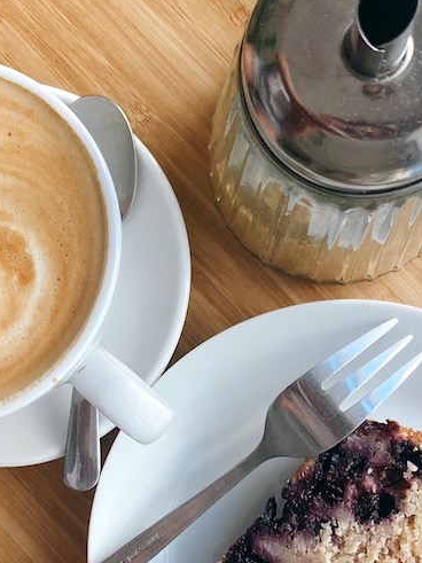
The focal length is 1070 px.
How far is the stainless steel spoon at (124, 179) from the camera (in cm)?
39.9
